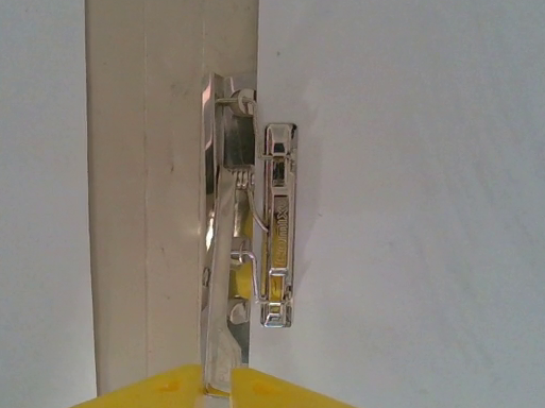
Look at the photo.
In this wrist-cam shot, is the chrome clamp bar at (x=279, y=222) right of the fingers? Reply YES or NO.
YES.

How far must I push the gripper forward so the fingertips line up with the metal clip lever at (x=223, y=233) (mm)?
60 mm.

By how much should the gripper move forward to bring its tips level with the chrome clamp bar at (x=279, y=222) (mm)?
60 mm along the approach axis.

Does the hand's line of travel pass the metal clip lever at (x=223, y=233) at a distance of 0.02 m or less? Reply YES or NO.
YES.

